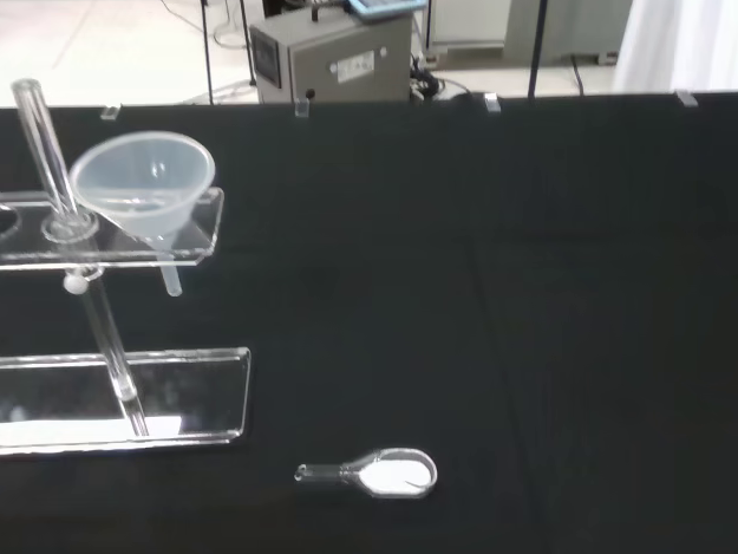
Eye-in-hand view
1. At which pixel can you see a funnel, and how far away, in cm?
(144, 184), 51.2 cm
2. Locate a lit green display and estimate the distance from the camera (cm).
I can't find the lit green display in this picture.
